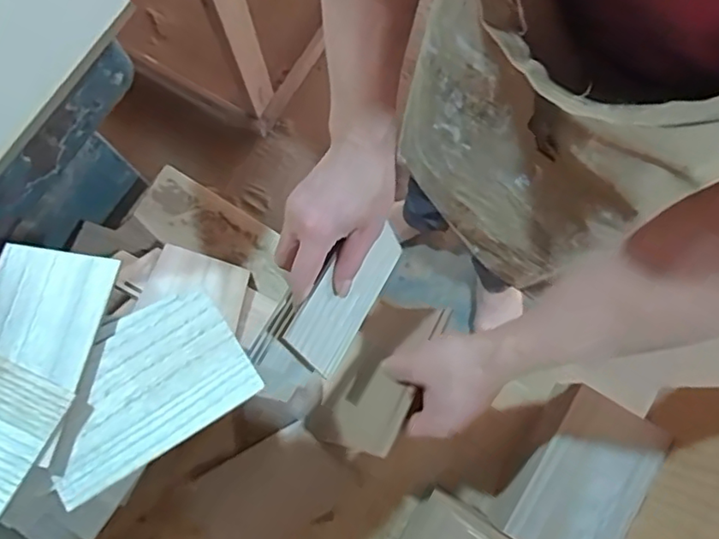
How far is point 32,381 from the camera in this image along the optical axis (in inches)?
16.83

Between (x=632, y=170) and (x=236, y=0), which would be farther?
(x=236, y=0)

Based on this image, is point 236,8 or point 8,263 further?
point 236,8

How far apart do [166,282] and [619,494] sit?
487mm

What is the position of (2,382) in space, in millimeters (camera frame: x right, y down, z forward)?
(-260, 83, 427)

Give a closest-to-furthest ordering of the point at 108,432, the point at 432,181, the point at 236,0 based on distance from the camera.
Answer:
the point at 108,432 < the point at 432,181 < the point at 236,0

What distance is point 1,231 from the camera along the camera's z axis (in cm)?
52.0

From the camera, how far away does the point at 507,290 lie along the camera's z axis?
1.265 meters

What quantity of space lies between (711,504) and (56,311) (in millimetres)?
527

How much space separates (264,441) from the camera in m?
0.630

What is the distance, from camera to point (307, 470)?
624 millimetres

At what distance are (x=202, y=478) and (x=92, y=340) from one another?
9.91 inches

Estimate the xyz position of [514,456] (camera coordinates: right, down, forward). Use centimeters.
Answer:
(16.0, 19.2, 60.0)

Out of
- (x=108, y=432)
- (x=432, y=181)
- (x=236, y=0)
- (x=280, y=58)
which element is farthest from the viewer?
(x=280, y=58)

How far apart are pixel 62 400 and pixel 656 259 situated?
422 millimetres

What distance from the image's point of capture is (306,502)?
0.623m

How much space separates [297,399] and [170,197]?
28.5 centimetres

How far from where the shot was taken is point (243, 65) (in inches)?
44.61

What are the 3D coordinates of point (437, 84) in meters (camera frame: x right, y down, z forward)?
(0.097, -0.229, 0.723)

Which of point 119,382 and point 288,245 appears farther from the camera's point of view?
point 288,245

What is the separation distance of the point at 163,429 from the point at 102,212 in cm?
39.6

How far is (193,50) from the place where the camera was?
1.301 metres

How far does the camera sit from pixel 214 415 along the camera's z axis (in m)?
0.444
